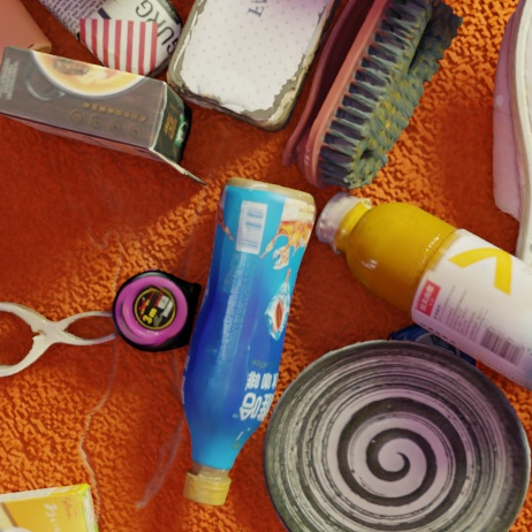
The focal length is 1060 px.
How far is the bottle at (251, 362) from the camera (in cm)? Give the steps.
Opposite edges: (274, 184), (199, 502)
True size: about 22.1 cm
Apparent size = sqrt((274 - 199)^2 + (502 - 184)^2) = 327 px
Distance from the camera = focal length * true size / apparent size = 1060 * 22.1 / 327 = 71.6 cm
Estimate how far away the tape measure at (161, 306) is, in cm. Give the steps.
Opposite edges: (111, 311), (196, 311)
True size: about 5.9 cm
Apparent size = 196 - 111 = 85 px
Distance from the camera = focal length * true size / apparent size = 1060 * 5.9 / 85 = 73.6 cm
